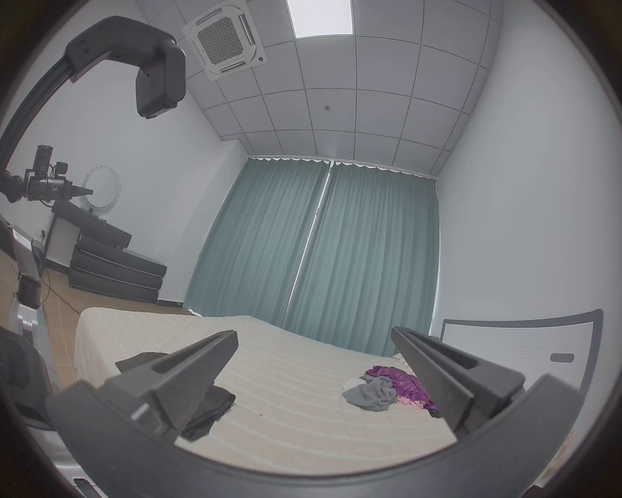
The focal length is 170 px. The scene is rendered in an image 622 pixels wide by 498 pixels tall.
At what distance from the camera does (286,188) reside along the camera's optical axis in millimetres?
2501

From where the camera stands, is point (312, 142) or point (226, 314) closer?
point (226, 314)

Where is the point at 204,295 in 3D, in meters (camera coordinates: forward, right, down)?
(2.180, -1.568, 0.683)

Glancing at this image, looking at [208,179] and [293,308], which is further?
[208,179]

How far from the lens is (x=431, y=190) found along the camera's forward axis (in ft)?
6.855

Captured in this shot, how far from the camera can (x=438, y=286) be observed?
5.475 feet

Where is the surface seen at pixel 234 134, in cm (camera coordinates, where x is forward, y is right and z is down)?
(241.6, -131.9, -199.5)

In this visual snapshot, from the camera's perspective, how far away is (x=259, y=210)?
8.055 feet

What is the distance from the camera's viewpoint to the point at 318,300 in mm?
1890

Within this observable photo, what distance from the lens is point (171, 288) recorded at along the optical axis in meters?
1.956

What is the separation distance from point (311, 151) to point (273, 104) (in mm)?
955

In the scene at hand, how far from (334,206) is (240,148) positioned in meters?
2.071

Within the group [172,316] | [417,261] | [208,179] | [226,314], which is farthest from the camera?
[208,179]

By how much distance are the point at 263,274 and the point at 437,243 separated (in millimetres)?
2282

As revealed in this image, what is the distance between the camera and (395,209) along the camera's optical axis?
208.7 centimetres

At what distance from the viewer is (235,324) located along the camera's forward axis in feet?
3.901

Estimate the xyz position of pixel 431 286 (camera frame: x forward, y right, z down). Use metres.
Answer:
(1.713, 1.435, 0.439)

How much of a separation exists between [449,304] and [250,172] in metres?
3.479

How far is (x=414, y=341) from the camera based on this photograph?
0.070 metres

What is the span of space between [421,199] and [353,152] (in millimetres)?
1209

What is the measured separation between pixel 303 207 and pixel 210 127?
223.7cm

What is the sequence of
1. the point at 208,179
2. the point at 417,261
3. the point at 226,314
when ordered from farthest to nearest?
the point at 208,179 → the point at 226,314 → the point at 417,261

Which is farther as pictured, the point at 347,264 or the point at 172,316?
the point at 347,264
